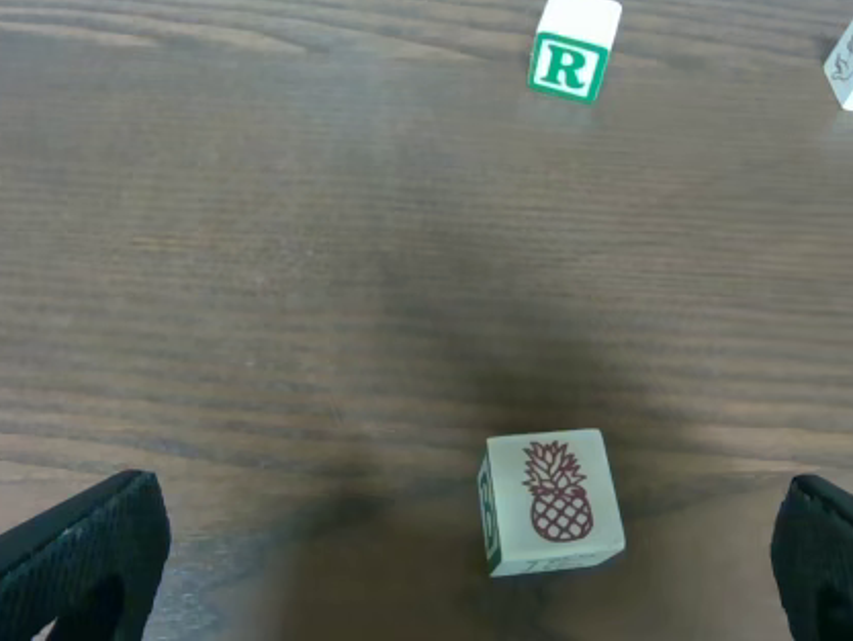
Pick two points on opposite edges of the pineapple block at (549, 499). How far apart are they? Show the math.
Actual size ≈ 3.2 cm
Opposite edges: (542, 432), (557, 568)
Size in pixels = √((557 - 542)² + (568 - 432)²) = 137 px
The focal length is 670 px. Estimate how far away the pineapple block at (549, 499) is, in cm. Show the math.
Depth = focal length × actual size / size in pixels = 670 × 3.2 / 137 = 15.6 cm
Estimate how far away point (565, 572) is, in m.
0.178
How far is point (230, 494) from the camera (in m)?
0.183
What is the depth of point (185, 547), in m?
0.175
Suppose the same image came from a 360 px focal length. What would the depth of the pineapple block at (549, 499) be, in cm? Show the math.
Depth = focal length × actual size / size in pixels = 360 × 3.2 / 137 = 8.4 cm
